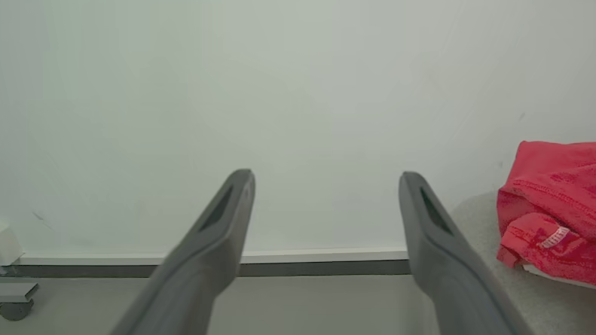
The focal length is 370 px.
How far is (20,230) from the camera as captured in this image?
3.131 feet

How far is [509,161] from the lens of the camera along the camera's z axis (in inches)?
25.20

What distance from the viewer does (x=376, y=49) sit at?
60.1 centimetres

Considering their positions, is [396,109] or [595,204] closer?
[595,204]

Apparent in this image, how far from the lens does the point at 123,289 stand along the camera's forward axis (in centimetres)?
91.4

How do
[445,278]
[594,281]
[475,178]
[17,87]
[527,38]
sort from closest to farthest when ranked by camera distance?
[445,278], [594,281], [527,38], [475,178], [17,87]

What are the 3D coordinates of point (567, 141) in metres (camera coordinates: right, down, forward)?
(0.475, -0.045, 0.608)

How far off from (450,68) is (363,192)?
0.283 metres

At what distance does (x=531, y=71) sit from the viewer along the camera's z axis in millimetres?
565

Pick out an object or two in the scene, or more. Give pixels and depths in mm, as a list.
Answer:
- seat [559, 325]: 259 mm

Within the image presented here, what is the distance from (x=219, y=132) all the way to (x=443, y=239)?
0.677 metres

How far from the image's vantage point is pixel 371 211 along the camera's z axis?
0.745 m

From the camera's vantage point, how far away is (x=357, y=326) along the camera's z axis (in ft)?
2.319

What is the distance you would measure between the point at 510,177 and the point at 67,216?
36.92 inches

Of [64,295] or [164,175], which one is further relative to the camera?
[64,295]

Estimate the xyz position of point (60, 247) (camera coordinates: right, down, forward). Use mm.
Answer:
(-584, 196, 953)

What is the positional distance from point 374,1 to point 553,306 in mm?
483

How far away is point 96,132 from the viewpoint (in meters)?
0.781
